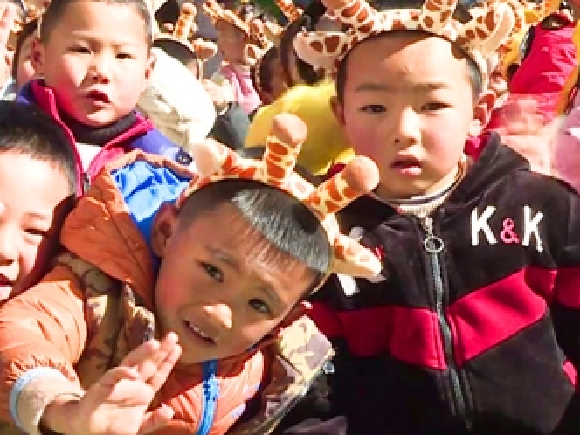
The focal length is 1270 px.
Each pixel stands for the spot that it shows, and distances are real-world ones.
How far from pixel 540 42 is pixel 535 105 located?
117 cm

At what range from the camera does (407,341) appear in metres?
2.32

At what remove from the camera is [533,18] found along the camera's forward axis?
5396 mm

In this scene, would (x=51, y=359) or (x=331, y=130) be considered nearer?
(x=51, y=359)

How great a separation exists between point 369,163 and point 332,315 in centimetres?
55

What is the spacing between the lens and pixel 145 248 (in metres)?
2.05

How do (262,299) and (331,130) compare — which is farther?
(331,130)

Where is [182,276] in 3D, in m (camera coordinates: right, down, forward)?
(-0.17, 0.09, 1.96)

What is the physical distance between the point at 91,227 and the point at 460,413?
770mm

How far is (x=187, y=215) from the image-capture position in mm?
1994

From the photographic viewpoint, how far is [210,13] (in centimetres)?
711

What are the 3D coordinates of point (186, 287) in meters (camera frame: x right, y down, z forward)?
(-0.16, 0.11, 1.95)

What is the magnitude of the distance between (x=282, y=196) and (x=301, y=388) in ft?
1.17

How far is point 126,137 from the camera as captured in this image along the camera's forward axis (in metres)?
2.53

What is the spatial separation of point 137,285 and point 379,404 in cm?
61

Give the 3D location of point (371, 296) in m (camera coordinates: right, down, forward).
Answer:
(0.15, 0.14, 2.34)

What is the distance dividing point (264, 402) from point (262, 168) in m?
0.43

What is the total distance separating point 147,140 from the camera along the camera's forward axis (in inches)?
100

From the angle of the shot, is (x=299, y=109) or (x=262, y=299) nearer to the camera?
(x=262, y=299)

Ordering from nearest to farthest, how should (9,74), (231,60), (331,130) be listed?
(331,130) < (9,74) < (231,60)

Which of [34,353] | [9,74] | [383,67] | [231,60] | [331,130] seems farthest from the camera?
[231,60]

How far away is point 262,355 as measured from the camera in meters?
2.16

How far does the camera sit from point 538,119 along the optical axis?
125 inches
